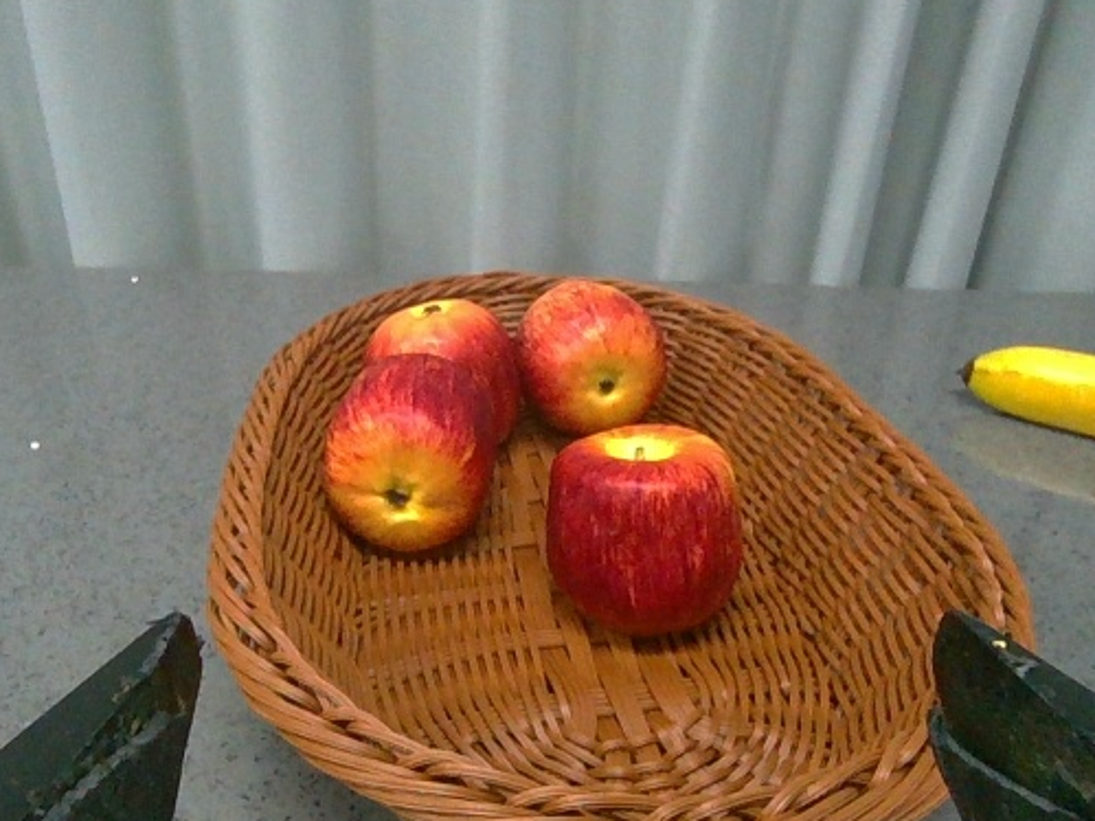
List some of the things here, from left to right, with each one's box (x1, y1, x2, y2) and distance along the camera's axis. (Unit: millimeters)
1. red apple: [323, 353, 496, 551], 311 mm
2. red apple: [366, 299, 522, 443], 375 mm
3. red apple: [516, 279, 667, 435], 375 mm
4. red apple: [546, 424, 744, 634], 268 mm

